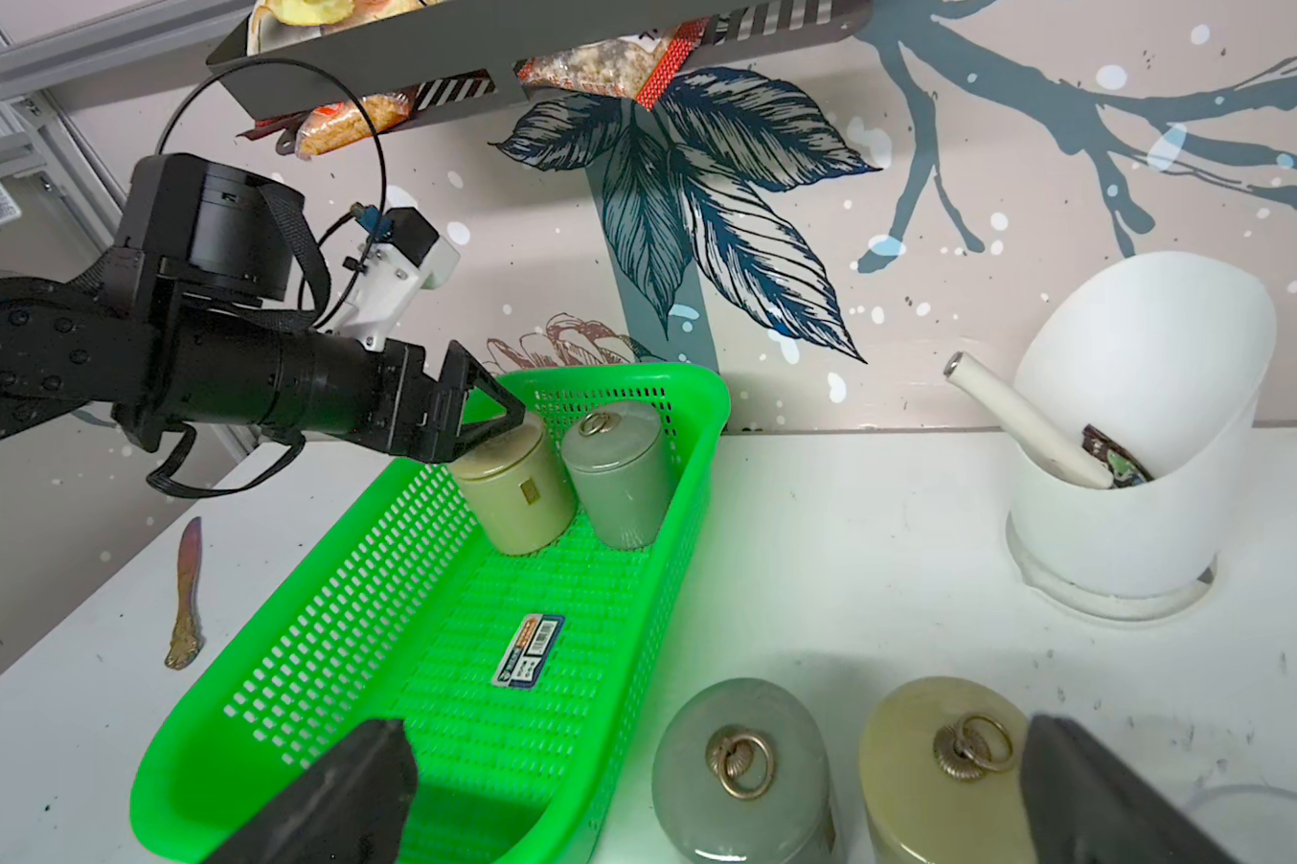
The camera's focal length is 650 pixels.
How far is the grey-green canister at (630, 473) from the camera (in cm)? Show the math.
Real size ~ 7.3 cm
Endpoints: (577, 494), (668, 459)
Size in the image = sqrt((668 - 577)**2 + (494 - 459)**2) = 97 px
Distance from the camera = focal length * real size / size in the image = 650 * 7.3 / 97 = 48.9 cm
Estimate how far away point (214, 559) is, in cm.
63.4
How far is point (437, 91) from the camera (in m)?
0.386
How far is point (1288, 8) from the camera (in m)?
0.403
